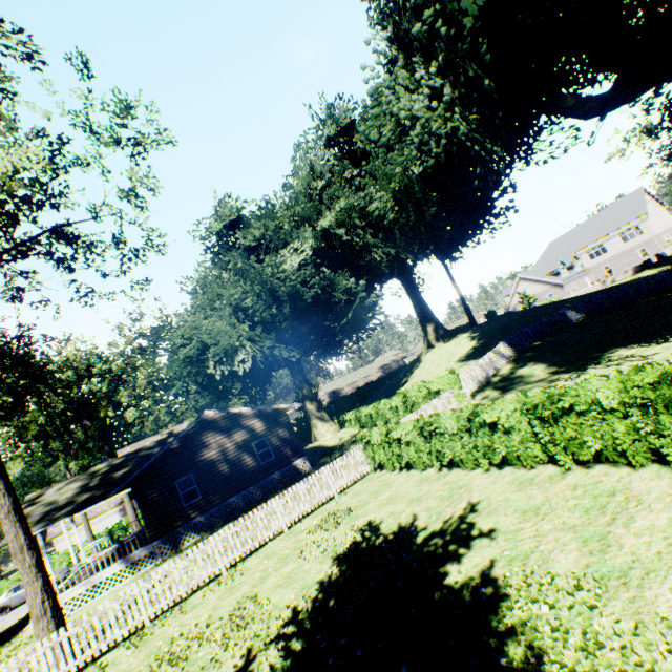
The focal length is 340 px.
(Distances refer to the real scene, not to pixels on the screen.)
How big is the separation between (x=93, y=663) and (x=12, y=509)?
5.53 metres

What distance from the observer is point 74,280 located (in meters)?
14.1

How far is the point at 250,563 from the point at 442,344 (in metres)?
31.8

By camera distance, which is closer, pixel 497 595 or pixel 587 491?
pixel 497 595

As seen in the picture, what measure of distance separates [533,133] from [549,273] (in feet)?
131

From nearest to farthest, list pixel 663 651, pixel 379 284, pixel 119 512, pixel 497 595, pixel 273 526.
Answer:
pixel 663 651, pixel 497 595, pixel 273 526, pixel 379 284, pixel 119 512

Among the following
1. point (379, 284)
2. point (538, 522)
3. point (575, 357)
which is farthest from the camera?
point (379, 284)

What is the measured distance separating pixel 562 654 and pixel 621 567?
165 centimetres

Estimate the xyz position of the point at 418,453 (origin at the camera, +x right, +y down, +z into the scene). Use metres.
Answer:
(3.08, 4.37, 12.55)

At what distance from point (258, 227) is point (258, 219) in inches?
71.8

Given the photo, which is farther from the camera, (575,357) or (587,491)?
(575,357)

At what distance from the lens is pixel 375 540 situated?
9109mm

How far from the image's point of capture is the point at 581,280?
56.1 meters

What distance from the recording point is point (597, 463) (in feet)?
25.2

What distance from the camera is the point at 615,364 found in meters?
14.1

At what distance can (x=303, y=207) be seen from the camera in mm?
29328

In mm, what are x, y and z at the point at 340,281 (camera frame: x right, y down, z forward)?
(390, -4461, 27719)

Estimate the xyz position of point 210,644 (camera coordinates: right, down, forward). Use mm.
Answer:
(-2964, 7280, 7938)

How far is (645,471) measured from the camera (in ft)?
21.7

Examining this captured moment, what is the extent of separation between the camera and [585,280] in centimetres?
5669

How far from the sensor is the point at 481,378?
819 inches

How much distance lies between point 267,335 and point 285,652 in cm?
2619

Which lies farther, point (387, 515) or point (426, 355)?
point (426, 355)
